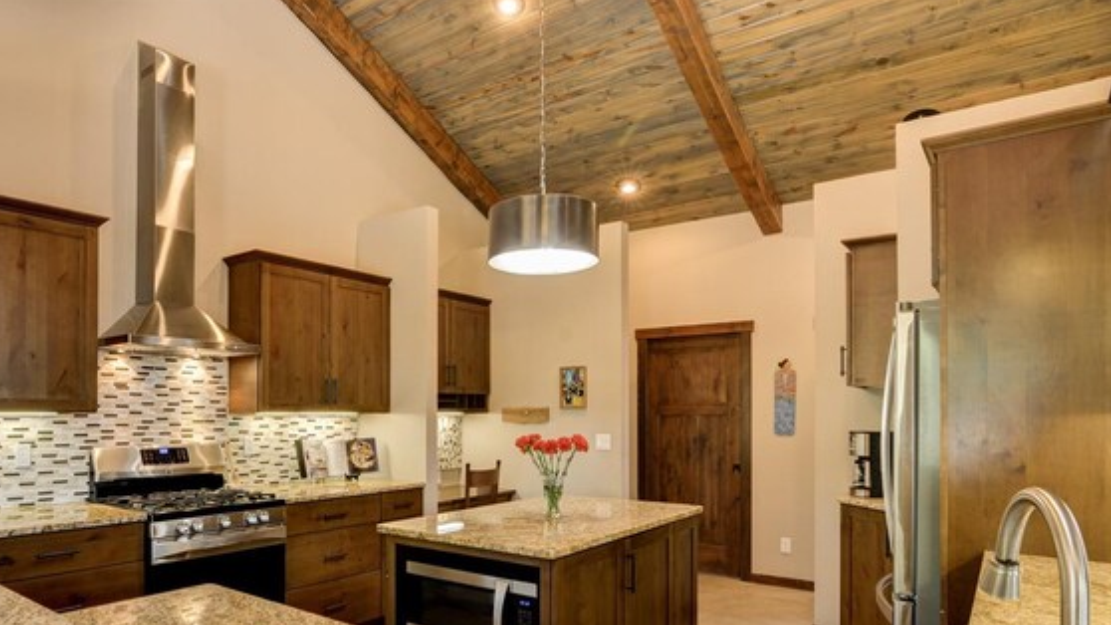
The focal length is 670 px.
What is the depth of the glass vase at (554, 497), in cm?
296.5
